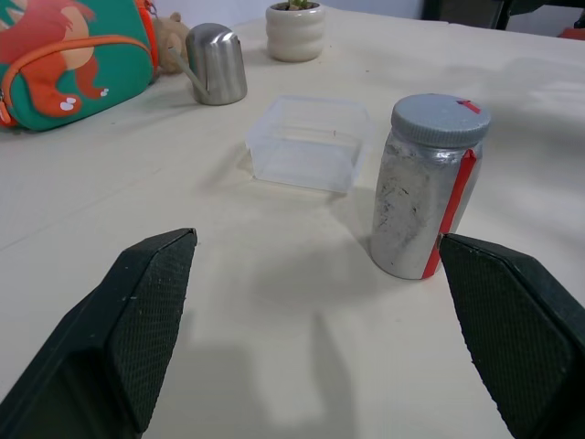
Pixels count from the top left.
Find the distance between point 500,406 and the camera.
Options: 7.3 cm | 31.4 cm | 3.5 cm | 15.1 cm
7.3 cm
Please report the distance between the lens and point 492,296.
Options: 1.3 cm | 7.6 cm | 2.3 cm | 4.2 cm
7.6 cm
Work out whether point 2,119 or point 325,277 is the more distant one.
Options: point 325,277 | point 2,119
point 2,119
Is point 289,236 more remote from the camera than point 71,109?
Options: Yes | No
No
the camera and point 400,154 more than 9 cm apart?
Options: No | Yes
Yes
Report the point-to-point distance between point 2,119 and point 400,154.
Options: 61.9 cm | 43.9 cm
43.9 cm
